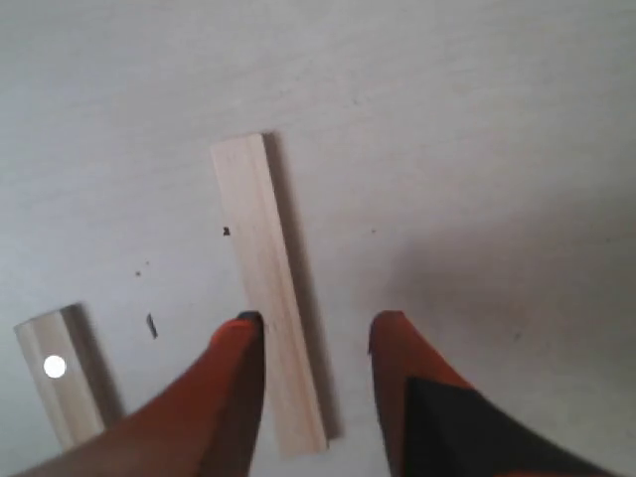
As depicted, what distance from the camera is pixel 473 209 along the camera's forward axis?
0.164 m

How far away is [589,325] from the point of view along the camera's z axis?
0.167 metres

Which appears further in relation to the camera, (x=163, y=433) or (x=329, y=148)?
(x=329, y=148)

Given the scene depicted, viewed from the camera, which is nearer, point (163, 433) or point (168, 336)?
point (163, 433)

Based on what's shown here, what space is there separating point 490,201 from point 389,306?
1.92 inches

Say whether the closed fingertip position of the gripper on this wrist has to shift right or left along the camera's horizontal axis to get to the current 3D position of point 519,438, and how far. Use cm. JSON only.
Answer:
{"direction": "right", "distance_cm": 2.6}

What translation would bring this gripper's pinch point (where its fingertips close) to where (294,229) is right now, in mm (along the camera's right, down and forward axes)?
(-9, -28, 44)

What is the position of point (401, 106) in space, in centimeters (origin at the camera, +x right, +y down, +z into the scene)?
(2.8, -3.6, 16.1)

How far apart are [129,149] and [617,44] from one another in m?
0.162

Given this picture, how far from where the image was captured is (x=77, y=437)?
0.165 m

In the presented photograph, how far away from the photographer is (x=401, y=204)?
0.537 feet

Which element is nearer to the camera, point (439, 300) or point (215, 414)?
point (215, 414)

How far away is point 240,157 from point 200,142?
0.053ft

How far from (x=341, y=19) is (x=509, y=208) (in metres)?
0.083

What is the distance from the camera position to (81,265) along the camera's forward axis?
16.5 cm

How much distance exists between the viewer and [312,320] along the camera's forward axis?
166 millimetres

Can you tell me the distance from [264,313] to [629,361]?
0.408 ft

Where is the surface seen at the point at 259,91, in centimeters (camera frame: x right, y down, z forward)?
(-1.9, -4.1, 16.1)

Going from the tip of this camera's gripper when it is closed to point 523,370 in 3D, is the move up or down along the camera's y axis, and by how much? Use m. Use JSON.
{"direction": "down", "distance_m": 0.020}

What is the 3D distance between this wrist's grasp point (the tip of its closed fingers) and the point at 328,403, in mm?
59

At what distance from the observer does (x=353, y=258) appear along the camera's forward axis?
0.165 m

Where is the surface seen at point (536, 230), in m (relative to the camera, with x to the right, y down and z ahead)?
(0.073, 0.004, 0.164)

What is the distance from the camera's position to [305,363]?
0.537 feet

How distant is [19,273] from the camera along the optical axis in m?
0.166

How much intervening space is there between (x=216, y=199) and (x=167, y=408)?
0.096 metres
